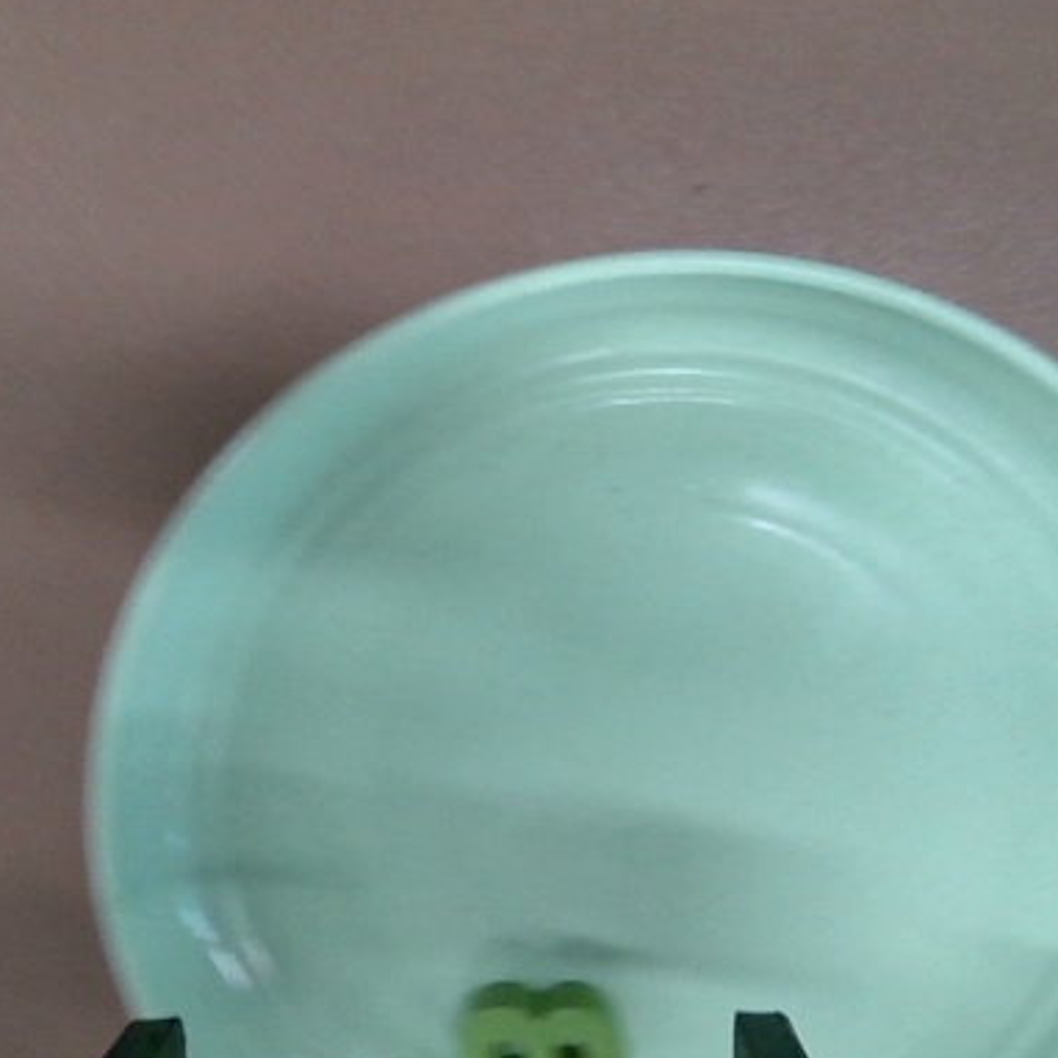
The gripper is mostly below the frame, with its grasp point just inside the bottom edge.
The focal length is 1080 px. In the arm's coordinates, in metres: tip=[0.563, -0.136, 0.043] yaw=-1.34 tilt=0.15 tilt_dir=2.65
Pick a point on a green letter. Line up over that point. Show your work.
Green letter: at (544, 1045)
Spot straight below the gripper: (493, 913)
Gap right in the picture ~ 0.010 m
Gap up in the picture ~ -0.024 m
Picture right, in the arm's axes = (cos(yaw), sin(yaw)) = (cos(-1.34), sin(-1.34)) = (0.229, -0.973)
Picture up, in the arm's axes = (-sin(yaw), cos(yaw)) = (0.973, 0.229)
Move = gap right * picture right + gap up * picture up = 0.010 * (0.229, -0.973) + (-0.024) * (0.973, 0.229) = (-0.021, -0.015) m
New position = tip + move = (0.563, -0.136) + (-0.021, -0.015) = (0.542, -0.151) m
Length of the move = sqrt((-0.021)**2 + (-0.015)**2) = 0.026 m
Lined up already (within 0.02 m)? 0.026 >= 0.02, so no
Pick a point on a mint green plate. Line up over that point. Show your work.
Mint green plate: at (746, 624)
Spot straight below the gripper: (493, 913)
Gap right in the picture ~ 0.045 m
Gap up in the picture ~ 0.057 m
Picture right, in the arm's axes = (cos(yaw), sin(yaw)) = (cos(-1.34), sin(-1.34)) = (0.229, -0.973)
Picture up, in the arm's axes = (-sin(yaw), cos(yaw)) = (0.973, 0.229)
Move = gap right * picture right + gap up * picture up = 0.045 * (0.229, -0.973) + 0.057 * (0.973, 0.229) = (0.066, -0.031) m
New position = tip + move = (0.563, -0.136) + (0.066, -0.031) = (0.629, -0.167) m
Length of the move = sqrt(0.066**2 + (-0.031)**2) = 0.073 m
Lined up already (within 0.02 m)? 0.073 >= 0.02, so no
